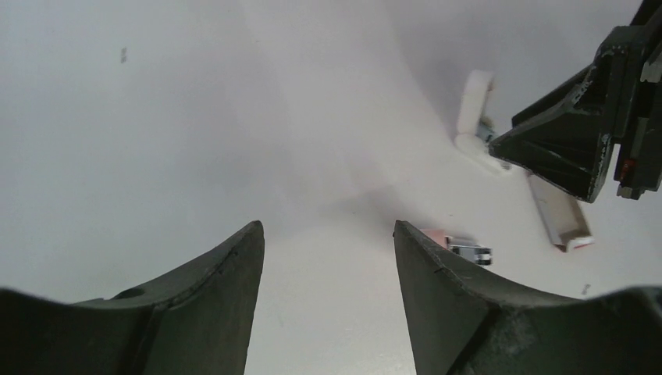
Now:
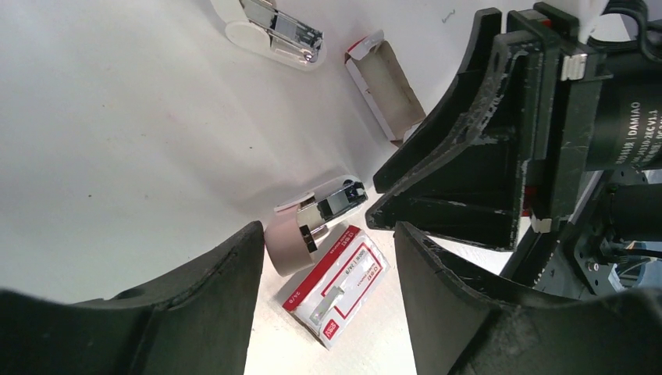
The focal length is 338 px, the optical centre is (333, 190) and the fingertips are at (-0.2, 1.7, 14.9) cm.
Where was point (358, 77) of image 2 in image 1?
[538, 188]
